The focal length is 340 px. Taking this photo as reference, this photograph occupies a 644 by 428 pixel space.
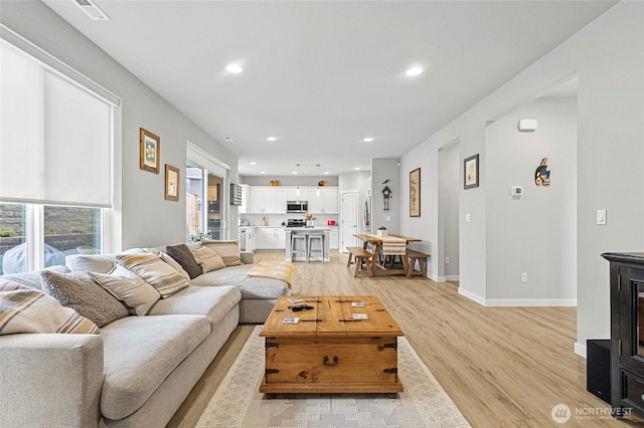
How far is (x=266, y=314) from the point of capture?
359 centimetres

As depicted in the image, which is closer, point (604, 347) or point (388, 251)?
point (604, 347)

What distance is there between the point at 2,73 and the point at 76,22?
775 mm

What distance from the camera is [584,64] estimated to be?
106 inches

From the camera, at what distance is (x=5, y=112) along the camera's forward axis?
2.08m

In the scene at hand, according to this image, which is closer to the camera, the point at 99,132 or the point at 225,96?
the point at 99,132

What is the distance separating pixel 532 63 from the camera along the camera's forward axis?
10.7 ft

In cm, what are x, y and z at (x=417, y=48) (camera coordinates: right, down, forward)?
(82, -144, 293)

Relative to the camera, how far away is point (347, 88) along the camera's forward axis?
3855 millimetres

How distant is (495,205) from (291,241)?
5.65 m

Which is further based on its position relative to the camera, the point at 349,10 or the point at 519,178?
the point at 519,178

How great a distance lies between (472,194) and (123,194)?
4.22m

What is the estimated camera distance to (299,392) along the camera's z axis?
81.9 inches

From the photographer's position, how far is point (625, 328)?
1.85 m

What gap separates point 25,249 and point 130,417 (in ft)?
5.31

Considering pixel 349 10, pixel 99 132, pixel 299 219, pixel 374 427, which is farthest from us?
pixel 299 219

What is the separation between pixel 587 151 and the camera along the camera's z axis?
8.73ft

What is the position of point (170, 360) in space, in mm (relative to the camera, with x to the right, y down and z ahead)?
(-777, 751, 1733)

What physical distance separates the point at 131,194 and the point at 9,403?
7.82 ft

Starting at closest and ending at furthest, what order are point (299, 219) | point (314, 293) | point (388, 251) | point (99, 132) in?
point (99, 132), point (314, 293), point (388, 251), point (299, 219)

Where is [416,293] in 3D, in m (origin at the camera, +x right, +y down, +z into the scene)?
(1.42, 1.20, 5.08)

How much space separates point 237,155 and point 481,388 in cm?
691

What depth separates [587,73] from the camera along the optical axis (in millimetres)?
2666
